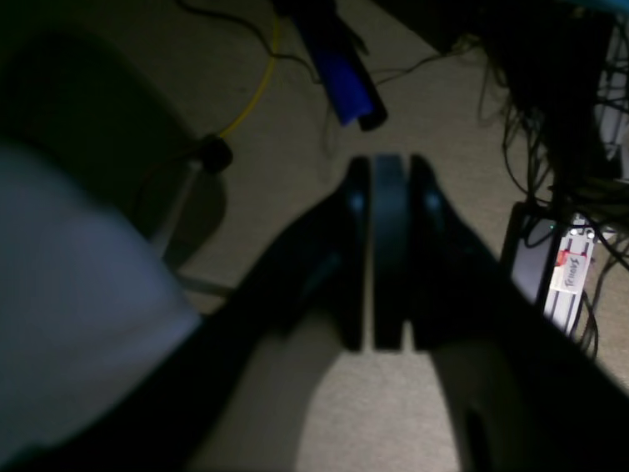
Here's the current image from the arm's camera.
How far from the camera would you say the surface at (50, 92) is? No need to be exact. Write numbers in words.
One hundred twenty-three centimetres
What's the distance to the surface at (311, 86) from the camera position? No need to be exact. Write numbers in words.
Ninety-nine centimetres
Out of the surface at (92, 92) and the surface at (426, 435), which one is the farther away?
The surface at (92, 92)
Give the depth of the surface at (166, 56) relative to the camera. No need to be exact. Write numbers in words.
One hundred ten centimetres
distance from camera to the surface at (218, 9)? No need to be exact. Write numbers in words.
One hundred five centimetres
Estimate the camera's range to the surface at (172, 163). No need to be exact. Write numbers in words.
One hundred fourteen centimetres
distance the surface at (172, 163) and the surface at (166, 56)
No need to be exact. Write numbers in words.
Twenty-four centimetres
